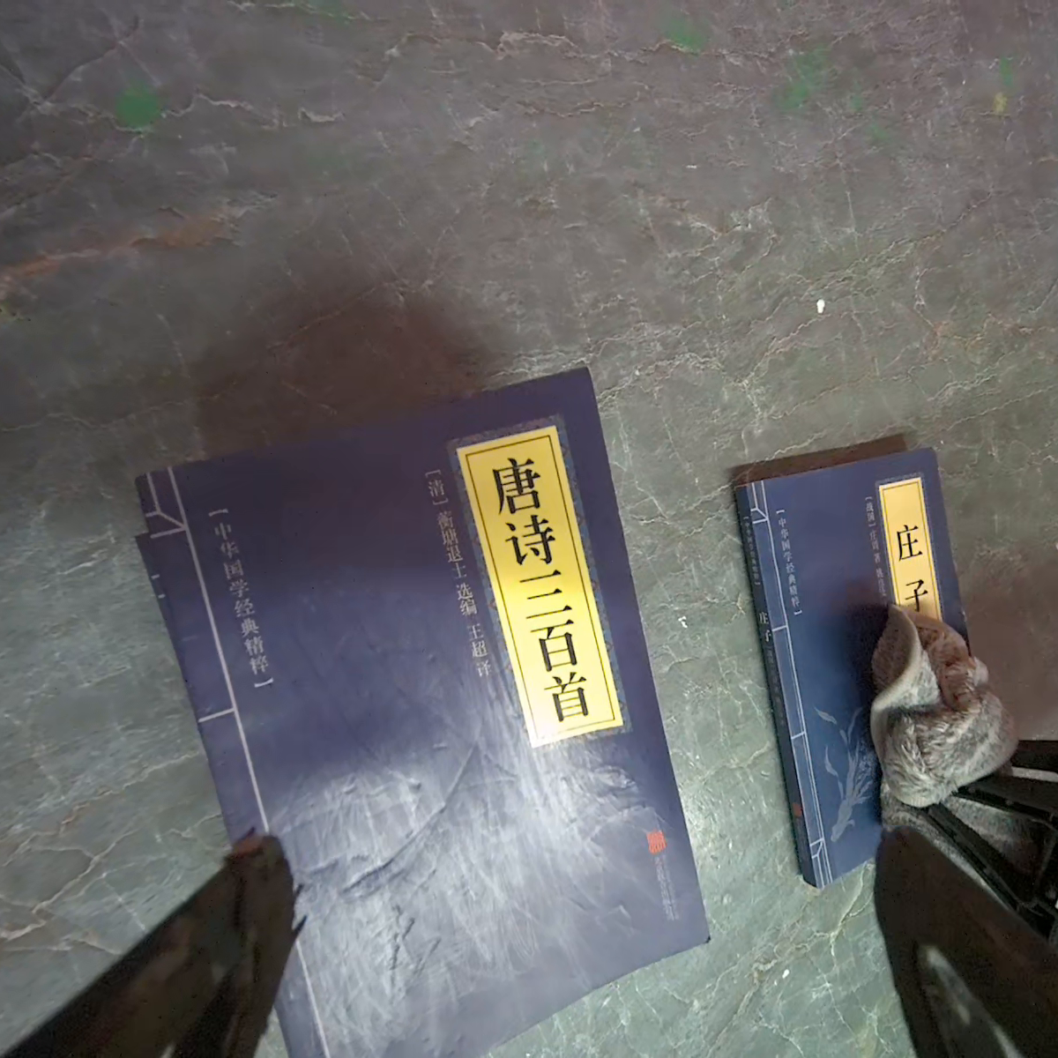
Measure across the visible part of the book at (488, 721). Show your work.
Real size: about 12.7 cm
Opposite edges: (216, 788), (652, 682)
Size in the image = sqrt((652 - 216)^2 + (788 - 682)^2) = 449 px
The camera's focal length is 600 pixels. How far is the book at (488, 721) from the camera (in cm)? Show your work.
Distance = focal length * real size / size in the image = 600 * 12.7 / 449 = 17.0 cm
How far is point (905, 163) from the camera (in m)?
0.361
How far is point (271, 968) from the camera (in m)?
0.089
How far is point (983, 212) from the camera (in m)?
0.387
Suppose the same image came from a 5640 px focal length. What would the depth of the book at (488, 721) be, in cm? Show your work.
Distance = focal length * real size / size in the image = 5640 * 12.7 / 449 = 159.5 cm
